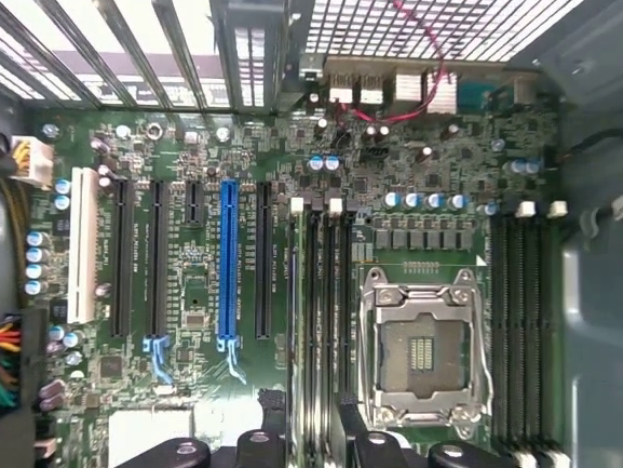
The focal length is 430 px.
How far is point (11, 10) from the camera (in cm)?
15.5
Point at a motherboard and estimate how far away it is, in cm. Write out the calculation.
Pixel: (226, 262)
Edge pixels: (48, 306), (553, 297)
Size in pixels = sqrt((553 - 48)^2 + (306 - 297)^2) = 505 px
Actual size ≈ 30.4 cm
Depth = focal length * actual size / size in pixels = 430 * 30.4 / 505 = 25.9 cm
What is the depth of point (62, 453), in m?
0.243
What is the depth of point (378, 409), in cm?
25.2
